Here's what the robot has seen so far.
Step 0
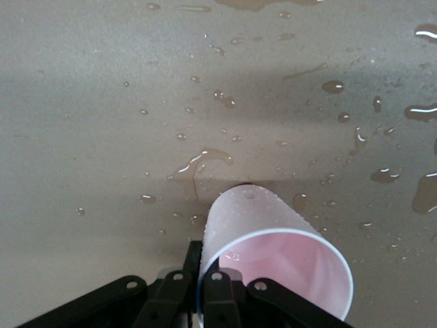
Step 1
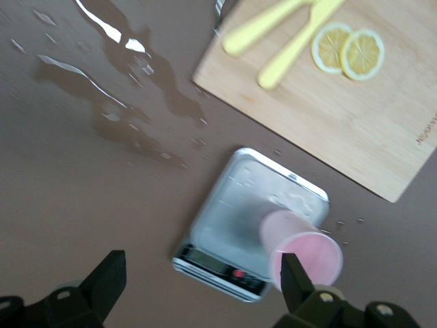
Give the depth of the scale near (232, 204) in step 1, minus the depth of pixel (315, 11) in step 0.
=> 18.3 cm
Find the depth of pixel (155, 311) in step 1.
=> 42.0 cm
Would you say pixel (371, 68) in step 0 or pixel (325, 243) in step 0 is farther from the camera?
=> pixel (371, 68) in step 0
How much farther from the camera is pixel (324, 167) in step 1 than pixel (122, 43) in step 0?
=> 20.6 cm
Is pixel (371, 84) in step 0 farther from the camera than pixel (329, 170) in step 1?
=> no
